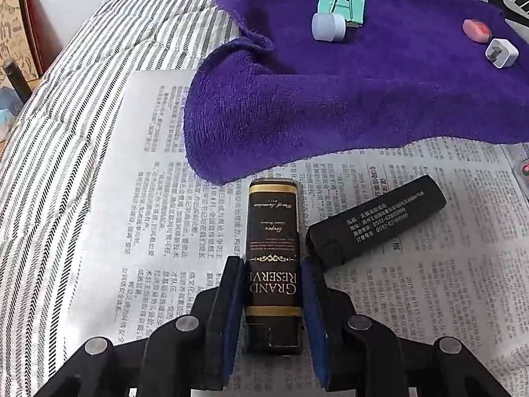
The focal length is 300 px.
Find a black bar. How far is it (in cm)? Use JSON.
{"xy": [377, 222], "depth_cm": 13.0}
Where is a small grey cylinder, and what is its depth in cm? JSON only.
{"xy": [329, 27], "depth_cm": 19.6}
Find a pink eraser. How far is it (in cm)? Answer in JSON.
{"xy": [476, 29], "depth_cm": 24.5}
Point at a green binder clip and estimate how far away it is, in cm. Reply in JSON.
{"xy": [342, 1], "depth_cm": 22.3}
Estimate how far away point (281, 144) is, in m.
0.147
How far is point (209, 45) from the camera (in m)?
0.210
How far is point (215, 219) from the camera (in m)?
0.135
